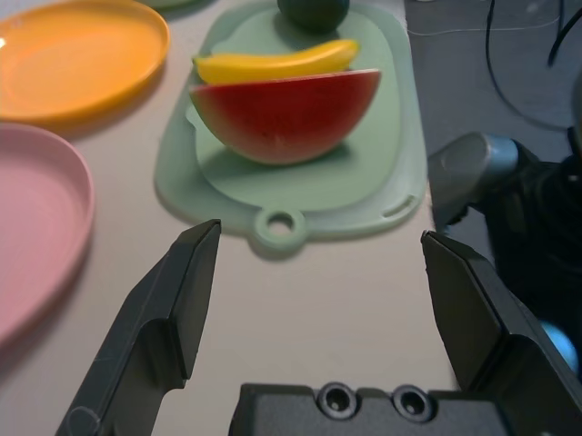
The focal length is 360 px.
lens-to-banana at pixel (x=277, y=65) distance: 301 millimetres
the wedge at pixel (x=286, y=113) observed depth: 236 millimetres
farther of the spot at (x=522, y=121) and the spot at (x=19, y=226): The spot at (x=522, y=121)
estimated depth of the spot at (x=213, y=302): 212 millimetres
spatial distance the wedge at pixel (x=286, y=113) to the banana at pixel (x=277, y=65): 89 millimetres
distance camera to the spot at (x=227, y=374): 190 millimetres
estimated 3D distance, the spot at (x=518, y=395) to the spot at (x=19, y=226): 287 millimetres
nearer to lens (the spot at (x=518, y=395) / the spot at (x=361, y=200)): The spot at (x=518, y=395)
